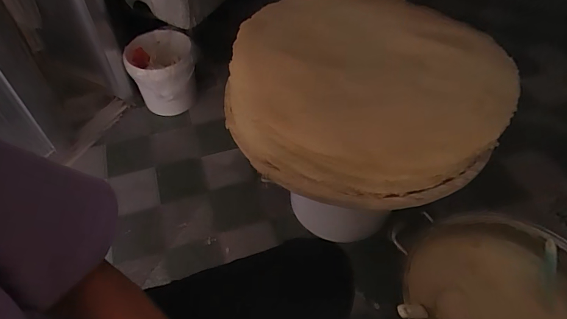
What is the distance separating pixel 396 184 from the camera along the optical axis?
58.2 centimetres

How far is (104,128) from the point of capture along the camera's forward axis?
1.237m

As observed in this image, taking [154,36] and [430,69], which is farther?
[154,36]

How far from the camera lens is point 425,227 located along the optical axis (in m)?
0.837

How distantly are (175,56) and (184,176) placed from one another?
39.7cm

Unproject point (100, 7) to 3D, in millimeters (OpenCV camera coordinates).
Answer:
(-528, -440, 1027)

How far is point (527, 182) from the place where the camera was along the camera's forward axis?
3.374ft

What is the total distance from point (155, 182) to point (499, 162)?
0.927 m

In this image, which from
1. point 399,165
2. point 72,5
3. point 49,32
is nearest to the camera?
point 399,165

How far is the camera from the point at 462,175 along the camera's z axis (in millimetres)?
643

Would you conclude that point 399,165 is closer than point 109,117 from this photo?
Yes

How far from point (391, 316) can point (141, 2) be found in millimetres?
1134

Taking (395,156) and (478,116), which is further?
(478,116)

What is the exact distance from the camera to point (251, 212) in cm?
99.6

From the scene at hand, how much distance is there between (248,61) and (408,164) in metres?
0.327

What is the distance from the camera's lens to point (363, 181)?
0.577 meters

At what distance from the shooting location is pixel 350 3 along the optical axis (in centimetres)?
76.1

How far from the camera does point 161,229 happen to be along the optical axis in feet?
3.230

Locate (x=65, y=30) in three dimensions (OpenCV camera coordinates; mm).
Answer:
(-683, -404, 1108)

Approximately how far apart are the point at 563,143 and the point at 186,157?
3.502 feet

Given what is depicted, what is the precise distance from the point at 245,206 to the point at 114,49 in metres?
0.624

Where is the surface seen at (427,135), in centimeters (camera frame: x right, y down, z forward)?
(21.7, -3.7, 59.7)

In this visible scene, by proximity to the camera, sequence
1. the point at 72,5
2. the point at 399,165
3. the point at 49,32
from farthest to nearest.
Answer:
the point at 49,32, the point at 72,5, the point at 399,165
